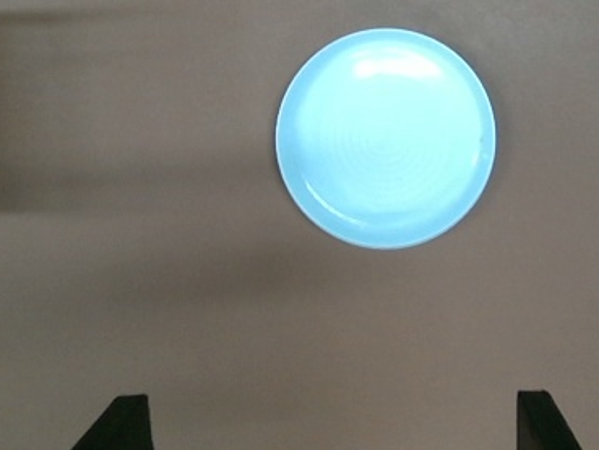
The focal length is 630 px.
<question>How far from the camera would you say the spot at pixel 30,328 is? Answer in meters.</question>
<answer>0.609 meters or so.</answer>
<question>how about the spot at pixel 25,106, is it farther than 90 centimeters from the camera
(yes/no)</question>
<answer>No.</answer>
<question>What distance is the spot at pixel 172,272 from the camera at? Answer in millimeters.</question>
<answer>I'd estimate 581 millimeters.</answer>
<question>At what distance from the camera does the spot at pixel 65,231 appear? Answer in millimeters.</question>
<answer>The depth is 583 millimeters.</answer>
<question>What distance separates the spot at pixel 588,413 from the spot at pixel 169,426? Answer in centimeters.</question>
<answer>I'd say 39.1 centimeters.</answer>
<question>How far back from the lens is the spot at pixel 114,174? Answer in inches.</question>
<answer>Roughly 22.3 inches.</answer>
